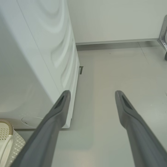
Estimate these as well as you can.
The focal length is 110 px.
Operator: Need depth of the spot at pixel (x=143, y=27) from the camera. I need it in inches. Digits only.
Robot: 30.0
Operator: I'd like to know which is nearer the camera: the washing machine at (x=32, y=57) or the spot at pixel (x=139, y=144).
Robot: spot at pixel (x=139, y=144)
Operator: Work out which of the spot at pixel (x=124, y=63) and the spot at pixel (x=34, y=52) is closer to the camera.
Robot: spot at pixel (x=34, y=52)
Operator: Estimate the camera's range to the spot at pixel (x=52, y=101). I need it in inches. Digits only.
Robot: 13.0
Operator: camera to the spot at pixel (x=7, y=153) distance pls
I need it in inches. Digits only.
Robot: 12.2
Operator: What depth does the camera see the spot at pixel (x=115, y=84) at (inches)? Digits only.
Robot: 25.5
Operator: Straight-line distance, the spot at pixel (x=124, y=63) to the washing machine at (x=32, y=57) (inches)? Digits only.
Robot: 25.5
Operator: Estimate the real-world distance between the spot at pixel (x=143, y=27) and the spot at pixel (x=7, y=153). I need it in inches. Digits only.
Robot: 37.5
